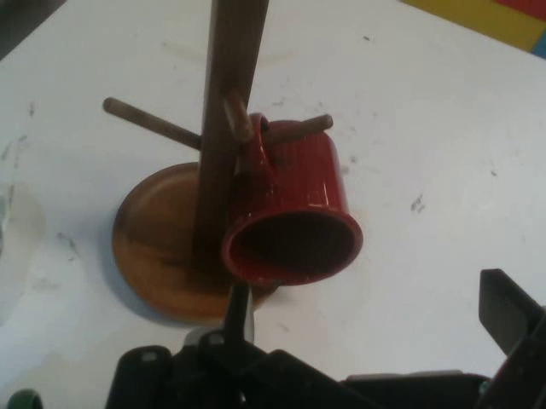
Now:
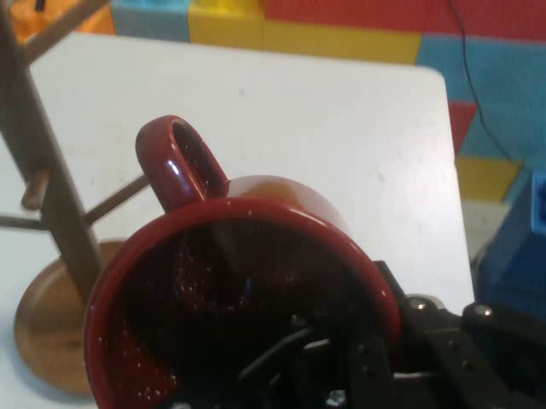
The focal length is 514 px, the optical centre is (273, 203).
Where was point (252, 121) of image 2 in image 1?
[373, 74]
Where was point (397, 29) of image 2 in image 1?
[525, 11]
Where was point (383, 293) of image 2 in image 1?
moved
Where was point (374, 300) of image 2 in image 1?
moved
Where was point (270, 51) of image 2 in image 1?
out of view
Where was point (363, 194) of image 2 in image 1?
[475, 184]
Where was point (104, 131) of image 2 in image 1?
hidden
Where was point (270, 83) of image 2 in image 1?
[397, 36]
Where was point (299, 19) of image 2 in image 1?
out of view
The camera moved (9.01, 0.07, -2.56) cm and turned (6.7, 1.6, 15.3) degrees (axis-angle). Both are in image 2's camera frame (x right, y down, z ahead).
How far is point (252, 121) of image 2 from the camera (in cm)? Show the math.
Match in image 1: (373, 74)
Lens distortion: small
Without the rotation = (373, 74) rotated by (-6.7, -1.6, -15.3) degrees = (327, 117)
Disparity in x = 327 − 252 = 75 px
Pixels from centre = 327 − 273 = 54 px
Depth = (focal length × move right − pixels from centre × move ahead) ÷ disparity = (514 × 9.01 − 54 × (-2.56)) ÷ 75 = (4631.14 − (-138.24)) ÷ 75 = 4769.38 ÷ 75 = 63.6 cm
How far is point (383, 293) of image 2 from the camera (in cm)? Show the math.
Match in image 1: it moved, so can't triangulate
Depth by eye ≈ 13.7 cm
